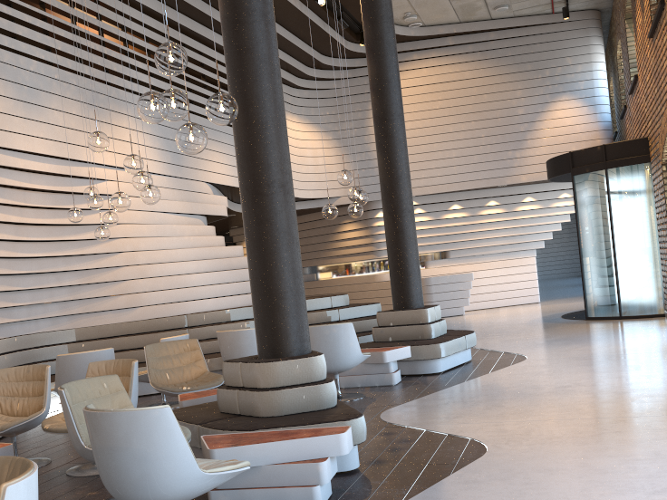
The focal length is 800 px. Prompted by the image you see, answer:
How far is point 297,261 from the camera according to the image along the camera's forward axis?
5.48 m

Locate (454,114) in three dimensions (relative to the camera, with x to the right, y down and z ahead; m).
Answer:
(2.58, -2.89, 17.56)

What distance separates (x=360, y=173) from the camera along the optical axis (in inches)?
695

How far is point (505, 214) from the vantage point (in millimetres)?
18531

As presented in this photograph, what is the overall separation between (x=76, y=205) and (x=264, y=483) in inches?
241

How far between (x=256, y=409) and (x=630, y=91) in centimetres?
1157

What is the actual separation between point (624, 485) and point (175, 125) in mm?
9092

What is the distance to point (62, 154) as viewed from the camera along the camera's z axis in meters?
9.01

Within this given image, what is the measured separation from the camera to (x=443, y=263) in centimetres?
1872

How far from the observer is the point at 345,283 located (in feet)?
62.9

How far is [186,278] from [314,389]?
5.82 metres

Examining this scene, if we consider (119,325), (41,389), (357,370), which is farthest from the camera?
(119,325)

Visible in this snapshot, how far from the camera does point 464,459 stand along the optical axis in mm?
4969

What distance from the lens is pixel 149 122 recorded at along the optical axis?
4.21 m

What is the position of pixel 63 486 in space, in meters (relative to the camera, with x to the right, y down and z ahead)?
(-1.83, 1.61, 5.26)

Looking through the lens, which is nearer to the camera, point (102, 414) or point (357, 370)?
point (102, 414)

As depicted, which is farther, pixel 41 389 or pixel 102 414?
pixel 41 389

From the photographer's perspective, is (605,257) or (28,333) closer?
(28,333)

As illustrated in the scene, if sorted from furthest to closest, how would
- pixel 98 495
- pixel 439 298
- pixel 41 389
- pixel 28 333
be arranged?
pixel 439 298
pixel 28 333
pixel 41 389
pixel 98 495

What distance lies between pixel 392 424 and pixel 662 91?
644cm

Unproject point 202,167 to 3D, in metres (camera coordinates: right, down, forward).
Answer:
(-2.05, -1.29, 12.51)

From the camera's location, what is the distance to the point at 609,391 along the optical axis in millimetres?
6751

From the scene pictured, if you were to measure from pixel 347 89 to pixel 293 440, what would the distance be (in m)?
14.1
